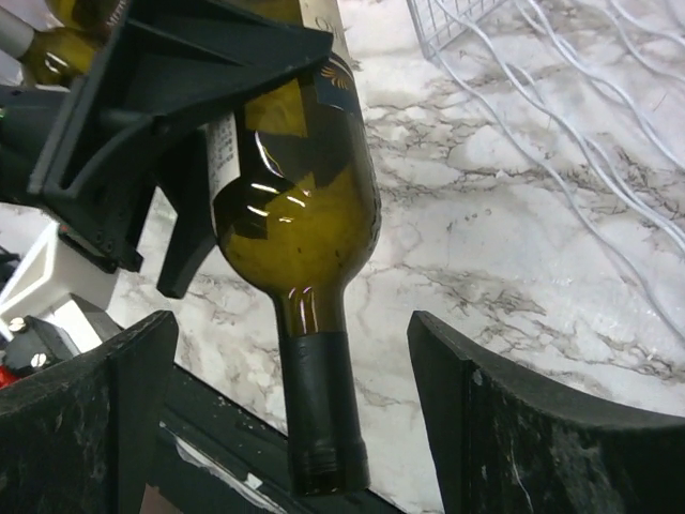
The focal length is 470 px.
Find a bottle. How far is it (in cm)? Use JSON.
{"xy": [290, 179], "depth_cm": 17.7}
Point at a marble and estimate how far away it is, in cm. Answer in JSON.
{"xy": [489, 257], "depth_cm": 41.5}
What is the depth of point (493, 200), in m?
0.42
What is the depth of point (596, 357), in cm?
37.0
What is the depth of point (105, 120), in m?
0.16
